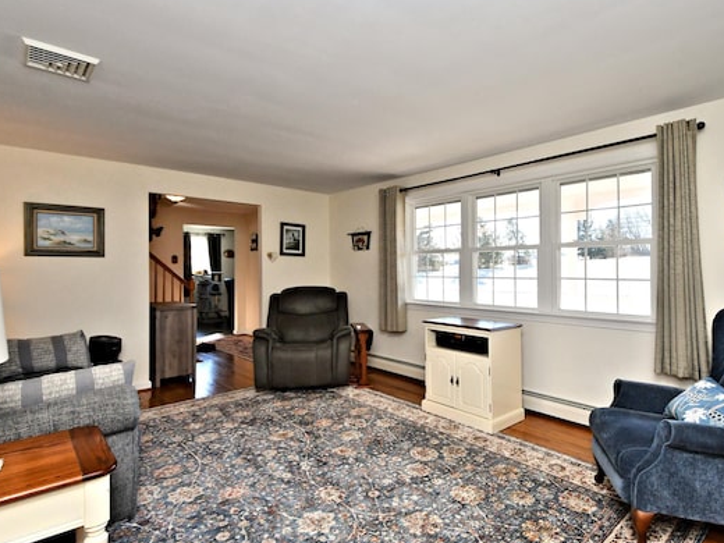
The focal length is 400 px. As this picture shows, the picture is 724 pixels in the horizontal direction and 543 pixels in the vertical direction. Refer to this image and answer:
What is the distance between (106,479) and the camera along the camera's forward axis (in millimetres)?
1360

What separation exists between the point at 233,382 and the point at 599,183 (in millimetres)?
4214

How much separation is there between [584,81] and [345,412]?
3.02m

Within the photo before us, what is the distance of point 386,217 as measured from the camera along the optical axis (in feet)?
16.1

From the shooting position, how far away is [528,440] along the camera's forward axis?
2902mm

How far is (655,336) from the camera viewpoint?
2.82 meters

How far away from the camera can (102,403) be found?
1863 mm

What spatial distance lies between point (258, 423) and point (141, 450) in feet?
2.70

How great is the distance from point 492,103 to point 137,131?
9.10 ft

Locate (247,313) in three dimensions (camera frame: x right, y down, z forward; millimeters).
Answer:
(-2267, 855, 8105)

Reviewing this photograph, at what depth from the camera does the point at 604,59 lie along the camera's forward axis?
2.11 metres

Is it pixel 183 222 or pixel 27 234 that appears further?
pixel 183 222

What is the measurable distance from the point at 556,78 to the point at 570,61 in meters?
0.19

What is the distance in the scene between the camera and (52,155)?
13.3 ft

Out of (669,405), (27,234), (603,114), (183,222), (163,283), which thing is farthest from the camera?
(183,222)

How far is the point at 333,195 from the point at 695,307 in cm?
455

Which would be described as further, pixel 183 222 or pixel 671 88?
pixel 183 222

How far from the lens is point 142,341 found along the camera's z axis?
4.51 metres

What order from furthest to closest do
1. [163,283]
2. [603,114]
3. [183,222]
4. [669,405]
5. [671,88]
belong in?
[183,222]
[163,283]
[603,114]
[671,88]
[669,405]

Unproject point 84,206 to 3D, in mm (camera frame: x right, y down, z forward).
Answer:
(-2783, -646, 4212)

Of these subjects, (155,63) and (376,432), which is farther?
(376,432)

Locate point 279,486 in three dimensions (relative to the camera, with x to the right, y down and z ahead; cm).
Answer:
(-48, 125, 233)

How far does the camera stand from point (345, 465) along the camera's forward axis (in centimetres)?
254
